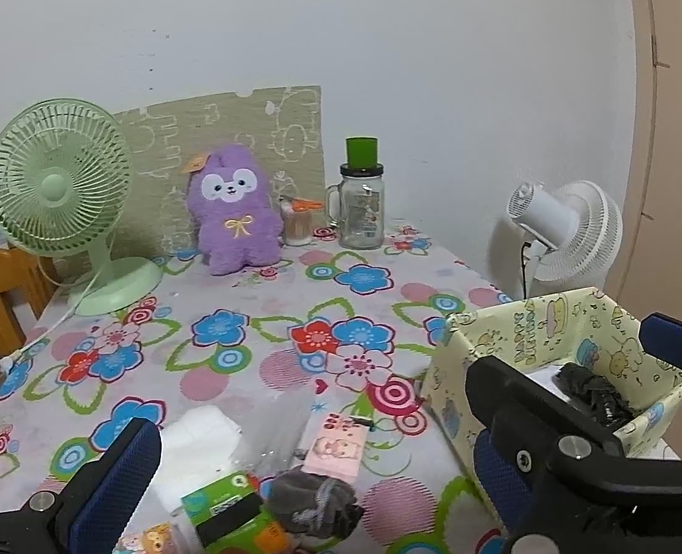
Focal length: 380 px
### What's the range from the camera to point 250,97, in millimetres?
about 619 mm

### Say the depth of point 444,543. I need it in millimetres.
about 211 mm

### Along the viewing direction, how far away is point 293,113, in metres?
about 0.66 m

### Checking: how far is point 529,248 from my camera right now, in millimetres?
about 792 mm

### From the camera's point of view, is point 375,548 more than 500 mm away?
no

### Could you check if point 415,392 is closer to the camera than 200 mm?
no

